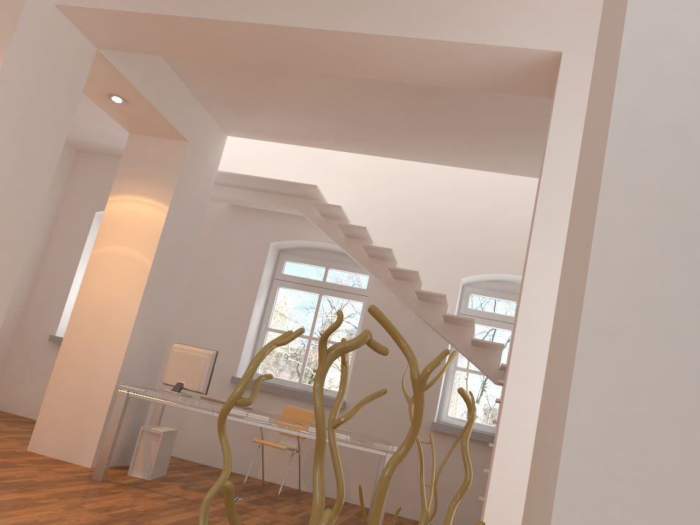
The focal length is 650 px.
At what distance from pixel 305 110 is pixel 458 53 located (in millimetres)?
2379

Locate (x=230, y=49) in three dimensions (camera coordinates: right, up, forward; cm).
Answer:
(-77, 138, 420)

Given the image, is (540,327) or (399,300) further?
(399,300)

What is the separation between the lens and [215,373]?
7.46 meters

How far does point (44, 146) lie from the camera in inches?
169

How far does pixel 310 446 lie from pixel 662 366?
670 centimetres

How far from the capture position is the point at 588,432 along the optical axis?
0.65 meters

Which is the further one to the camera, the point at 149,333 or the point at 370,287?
the point at 370,287

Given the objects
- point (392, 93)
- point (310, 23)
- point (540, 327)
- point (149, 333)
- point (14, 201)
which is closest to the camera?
point (540, 327)

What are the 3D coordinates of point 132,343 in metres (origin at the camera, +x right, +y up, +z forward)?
(-1.92, -0.71, 5.74)

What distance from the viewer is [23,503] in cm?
384

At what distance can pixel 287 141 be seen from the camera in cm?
659

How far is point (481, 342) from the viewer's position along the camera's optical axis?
594 cm

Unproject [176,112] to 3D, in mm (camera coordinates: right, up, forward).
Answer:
(-1543, 1336, 5779)

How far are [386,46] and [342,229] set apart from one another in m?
3.03

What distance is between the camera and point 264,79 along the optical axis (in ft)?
17.6

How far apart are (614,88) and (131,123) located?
228 inches

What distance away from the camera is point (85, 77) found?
15.0 ft

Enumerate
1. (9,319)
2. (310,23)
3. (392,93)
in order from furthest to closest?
(9,319), (392,93), (310,23)

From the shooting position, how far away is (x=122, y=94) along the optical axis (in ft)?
17.5

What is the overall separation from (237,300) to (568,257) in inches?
272

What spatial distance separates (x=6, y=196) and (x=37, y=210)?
0.30m

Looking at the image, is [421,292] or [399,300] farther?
[399,300]
